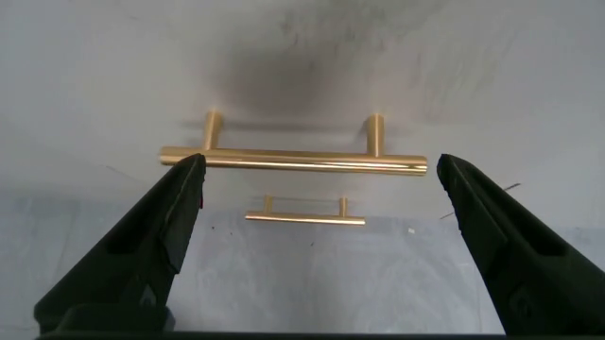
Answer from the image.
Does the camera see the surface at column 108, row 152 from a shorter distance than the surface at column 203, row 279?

Yes.

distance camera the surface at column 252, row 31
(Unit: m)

0.156 m.

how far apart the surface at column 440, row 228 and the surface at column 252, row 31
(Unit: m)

0.549 m.

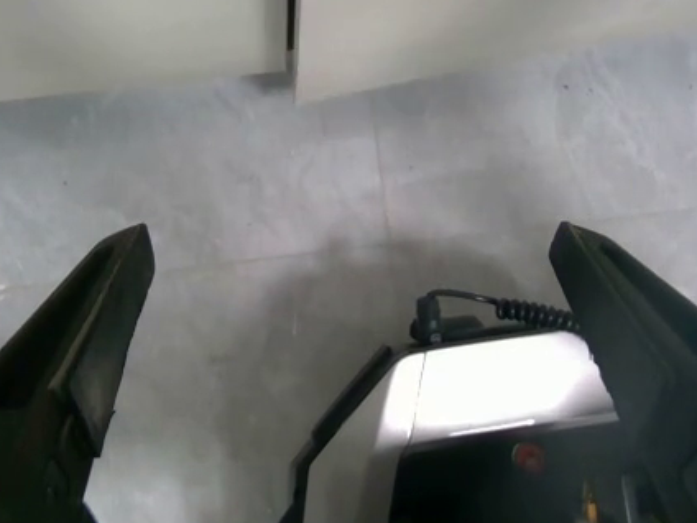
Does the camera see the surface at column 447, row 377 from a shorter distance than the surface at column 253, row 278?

Yes.

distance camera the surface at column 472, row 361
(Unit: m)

0.516 m.

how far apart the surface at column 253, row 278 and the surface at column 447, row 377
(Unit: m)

0.339 m.

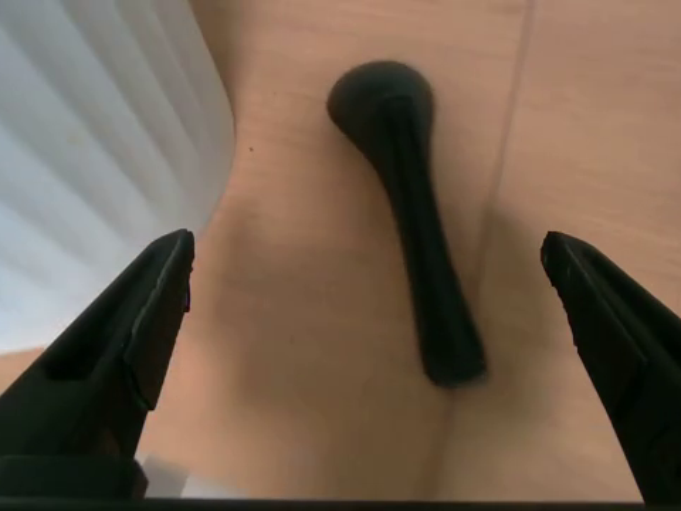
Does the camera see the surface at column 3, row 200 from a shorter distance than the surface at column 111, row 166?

Yes.

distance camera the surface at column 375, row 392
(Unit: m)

0.188 m.

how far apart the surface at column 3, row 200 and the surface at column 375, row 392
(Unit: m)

0.142 m.

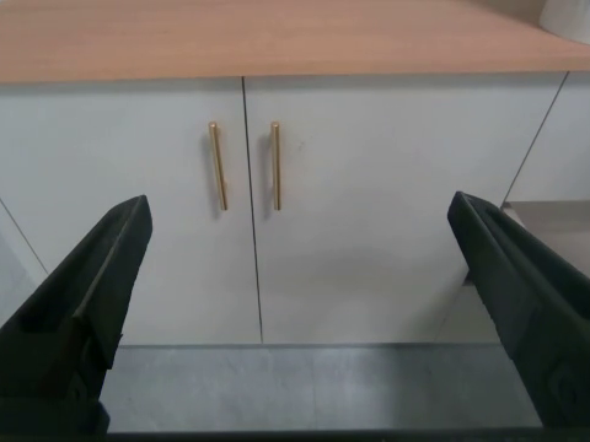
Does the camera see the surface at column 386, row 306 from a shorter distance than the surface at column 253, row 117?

No.

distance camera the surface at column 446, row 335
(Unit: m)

0.980 m.

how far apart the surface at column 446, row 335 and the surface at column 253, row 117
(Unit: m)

0.743 m.

